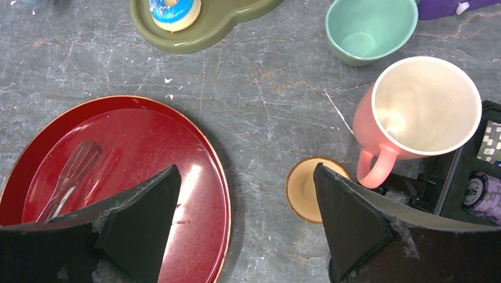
<question>Where should a robot be, left or right of the pink mug near 416,120, to pull it away from the side edge of the picture it's nearest?</question>
<answer>Left.</answer>
<question>If you cut the picture in two and binned the half without the part of the plate near 148,138, which half, right or left, did you bin?</question>
<answer>Right.</answer>
